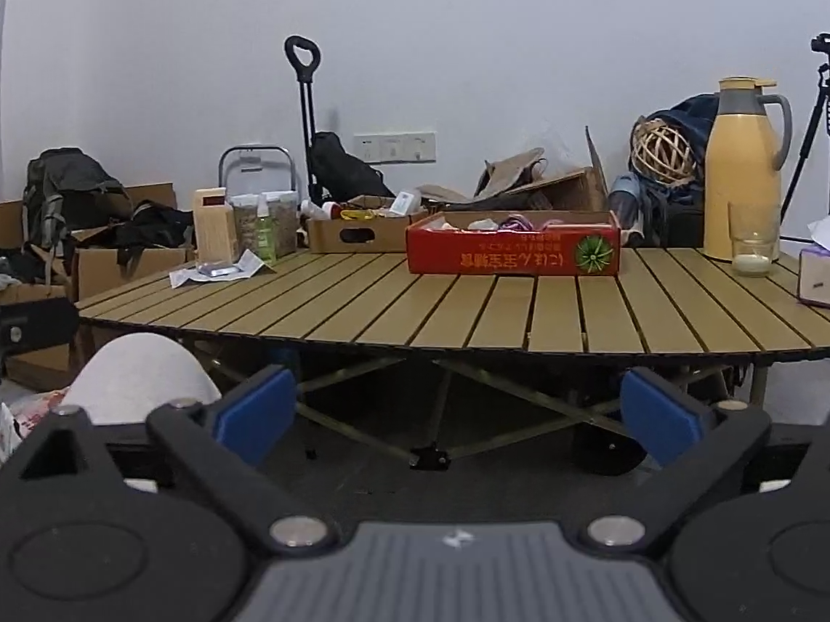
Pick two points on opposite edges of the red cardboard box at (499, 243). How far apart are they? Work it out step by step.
Real size ≈ 33.2 cm
Opposite edges: (405, 243), (622, 243)
Size in pixels = 622 − 405 = 217 px
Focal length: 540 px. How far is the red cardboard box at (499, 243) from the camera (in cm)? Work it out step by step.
Distance = focal length × real size ÷ size in pixels = 540 × 33.2 ÷ 217 = 82.6 cm
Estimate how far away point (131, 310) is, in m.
0.677
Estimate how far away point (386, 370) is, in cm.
70.9
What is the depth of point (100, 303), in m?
0.716
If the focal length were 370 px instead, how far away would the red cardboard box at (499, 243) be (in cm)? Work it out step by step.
Distance = focal length × real size ÷ size in pixels = 370 × 33.2 ÷ 217 = 56.6 cm
